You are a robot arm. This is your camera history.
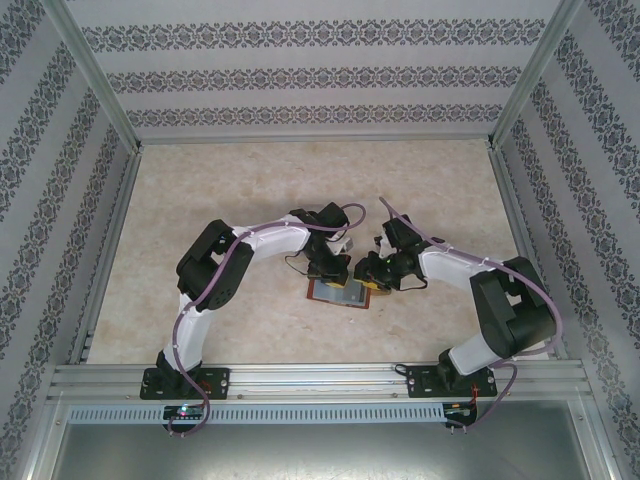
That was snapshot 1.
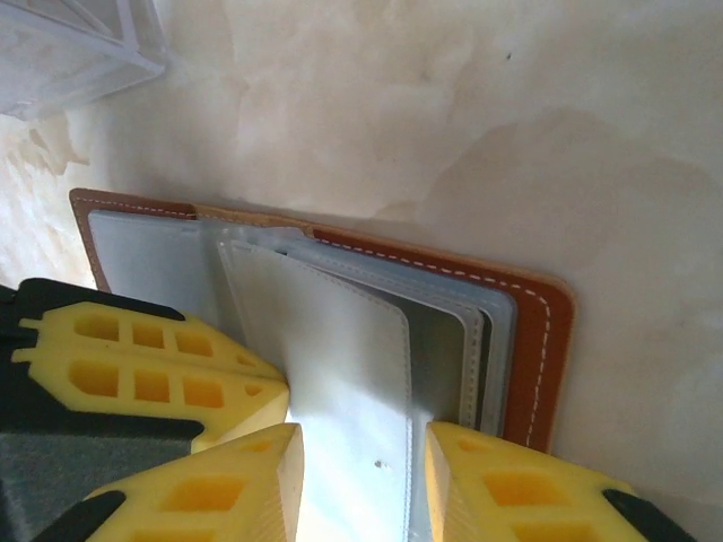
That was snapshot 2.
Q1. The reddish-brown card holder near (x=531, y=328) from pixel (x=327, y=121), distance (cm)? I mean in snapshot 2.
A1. 5.8

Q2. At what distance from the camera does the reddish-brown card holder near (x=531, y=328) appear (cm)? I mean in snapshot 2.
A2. 8.1

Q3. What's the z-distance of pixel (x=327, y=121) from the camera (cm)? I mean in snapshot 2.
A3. 9.3

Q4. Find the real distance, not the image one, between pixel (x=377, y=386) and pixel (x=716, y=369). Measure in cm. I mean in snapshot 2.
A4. 6.2

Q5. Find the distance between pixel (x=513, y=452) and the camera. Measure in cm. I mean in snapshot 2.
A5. 7.4

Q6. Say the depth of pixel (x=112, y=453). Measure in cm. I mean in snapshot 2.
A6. 8.3

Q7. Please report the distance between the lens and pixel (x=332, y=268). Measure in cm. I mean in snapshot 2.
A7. 9.8

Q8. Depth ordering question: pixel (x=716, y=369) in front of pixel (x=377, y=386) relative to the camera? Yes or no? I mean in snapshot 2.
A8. Yes.

